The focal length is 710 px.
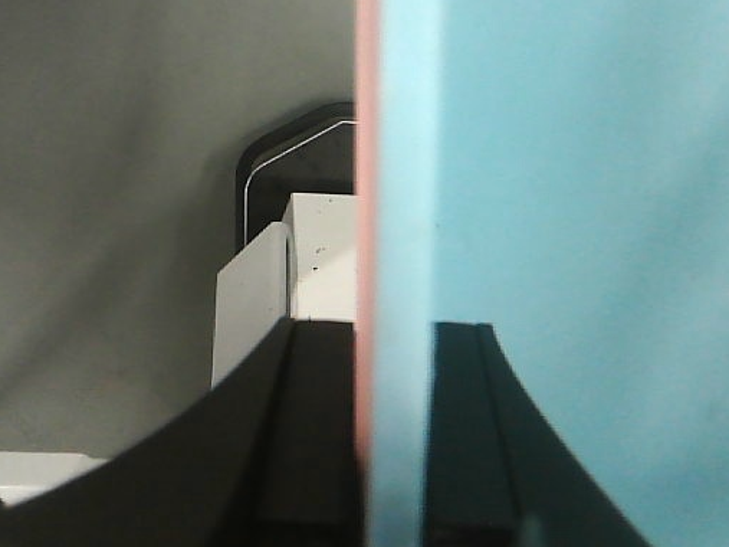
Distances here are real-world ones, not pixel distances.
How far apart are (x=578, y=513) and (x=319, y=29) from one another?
93.1 centimetres

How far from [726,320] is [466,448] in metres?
0.130

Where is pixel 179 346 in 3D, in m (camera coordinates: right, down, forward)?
(-0.262, 0.102, 1.019)

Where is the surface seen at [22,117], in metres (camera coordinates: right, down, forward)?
(-0.438, -0.200, 0.905)

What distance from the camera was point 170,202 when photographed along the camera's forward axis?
0.995 m

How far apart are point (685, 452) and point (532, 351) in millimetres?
54

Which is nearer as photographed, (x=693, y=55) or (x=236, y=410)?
(x=236, y=410)

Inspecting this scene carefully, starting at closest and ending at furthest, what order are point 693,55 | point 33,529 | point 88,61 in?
point 33,529 → point 693,55 → point 88,61

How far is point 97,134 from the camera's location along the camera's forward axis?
0.913m

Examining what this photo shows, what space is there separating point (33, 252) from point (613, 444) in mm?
971

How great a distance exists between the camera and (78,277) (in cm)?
100.9

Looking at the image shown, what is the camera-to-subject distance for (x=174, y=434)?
0.081 m

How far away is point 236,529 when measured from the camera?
0.072m

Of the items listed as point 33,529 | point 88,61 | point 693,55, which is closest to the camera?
point 33,529

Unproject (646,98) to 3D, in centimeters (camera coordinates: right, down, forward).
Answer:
(6.6, -4.1, 16.4)

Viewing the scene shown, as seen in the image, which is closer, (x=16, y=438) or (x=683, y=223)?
(x=683, y=223)

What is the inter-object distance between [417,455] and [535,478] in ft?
0.044

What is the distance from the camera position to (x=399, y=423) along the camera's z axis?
0.285 feet

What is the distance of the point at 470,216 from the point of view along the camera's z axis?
177 millimetres

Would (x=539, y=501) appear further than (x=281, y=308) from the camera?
No

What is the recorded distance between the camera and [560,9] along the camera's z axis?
0.524 feet

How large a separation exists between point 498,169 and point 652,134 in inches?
1.45

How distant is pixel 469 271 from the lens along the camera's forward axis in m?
0.176
